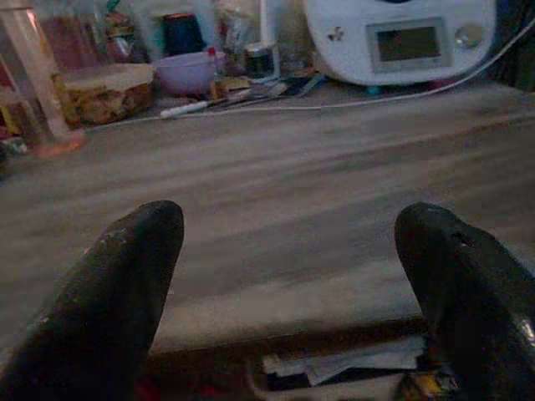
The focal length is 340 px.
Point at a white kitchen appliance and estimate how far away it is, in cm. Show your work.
Position in the image: (372, 42)
Edges: (314, 42), (492, 42)
Size in the image = 492 - 314 = 178 px
Physical size ≈ 25.9 cm
Depth = focal length · physical size / size in the image = 340 · 25.9 / 178 = 49.5 cm
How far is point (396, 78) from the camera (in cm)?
49.3
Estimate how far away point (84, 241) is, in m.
0.270
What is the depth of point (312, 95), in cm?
53.8
